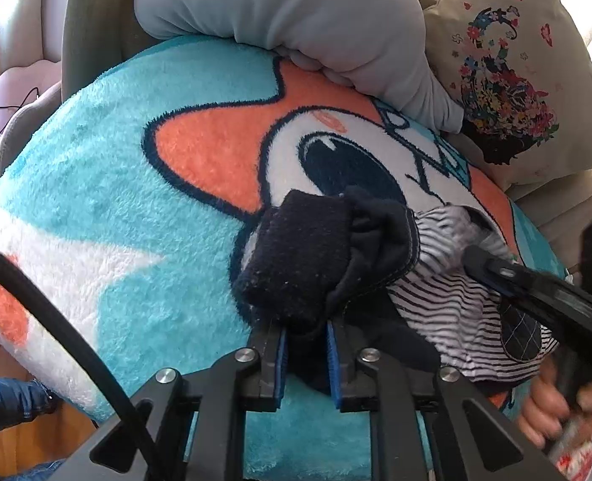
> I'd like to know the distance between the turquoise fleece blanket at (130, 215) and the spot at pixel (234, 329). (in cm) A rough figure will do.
8 centimetres
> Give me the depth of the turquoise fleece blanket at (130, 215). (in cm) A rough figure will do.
12 centimetres
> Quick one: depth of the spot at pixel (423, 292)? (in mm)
156 millimetres
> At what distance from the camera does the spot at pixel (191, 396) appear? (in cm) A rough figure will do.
7 centimetres
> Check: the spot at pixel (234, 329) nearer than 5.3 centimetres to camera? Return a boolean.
false
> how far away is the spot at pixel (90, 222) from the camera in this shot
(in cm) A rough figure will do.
11 centimetres
